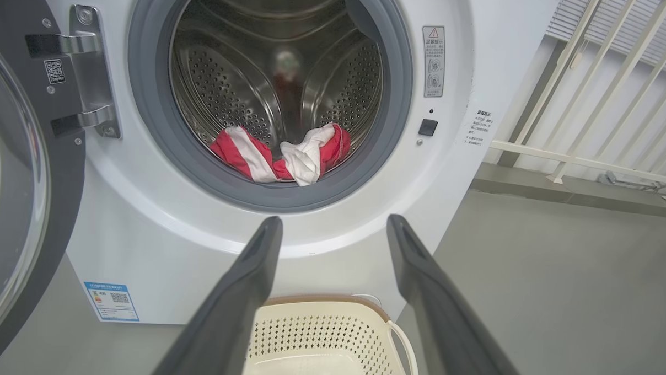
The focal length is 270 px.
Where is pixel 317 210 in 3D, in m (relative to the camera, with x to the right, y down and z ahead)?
(-0.024, 0.038, 0.426)

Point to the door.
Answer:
(14, 175)

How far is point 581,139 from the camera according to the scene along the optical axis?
129.5 cm

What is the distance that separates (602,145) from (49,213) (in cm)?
206.0

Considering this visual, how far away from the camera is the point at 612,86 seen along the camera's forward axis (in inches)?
46.05

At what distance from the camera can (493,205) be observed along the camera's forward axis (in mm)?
1224

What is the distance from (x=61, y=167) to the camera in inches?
10.16

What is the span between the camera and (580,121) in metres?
1.301

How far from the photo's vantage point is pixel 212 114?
1.399 feet

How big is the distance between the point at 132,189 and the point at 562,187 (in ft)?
5.987

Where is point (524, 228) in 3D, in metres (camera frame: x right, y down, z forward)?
(0.799, 0.173, 1.096)

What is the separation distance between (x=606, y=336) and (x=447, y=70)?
909mm

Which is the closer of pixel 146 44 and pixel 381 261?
pixel 146 44

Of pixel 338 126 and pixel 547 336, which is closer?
pixel 338 126

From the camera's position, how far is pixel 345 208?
42.9cm

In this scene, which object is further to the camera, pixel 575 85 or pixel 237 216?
pixel 575 85

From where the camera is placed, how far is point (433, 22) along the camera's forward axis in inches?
11.67

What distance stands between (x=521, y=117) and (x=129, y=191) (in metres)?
1.666
